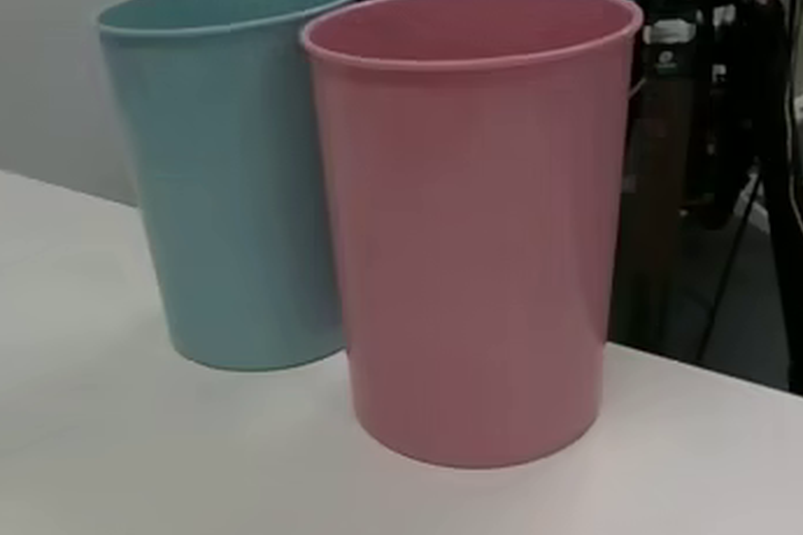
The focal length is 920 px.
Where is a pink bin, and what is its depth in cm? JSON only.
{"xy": [475, 182], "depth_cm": 40.9}
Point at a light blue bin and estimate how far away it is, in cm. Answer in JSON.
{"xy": [215, 110], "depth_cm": 50.9}
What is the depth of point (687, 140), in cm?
86.0
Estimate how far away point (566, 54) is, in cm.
37.9
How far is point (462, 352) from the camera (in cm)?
46.1
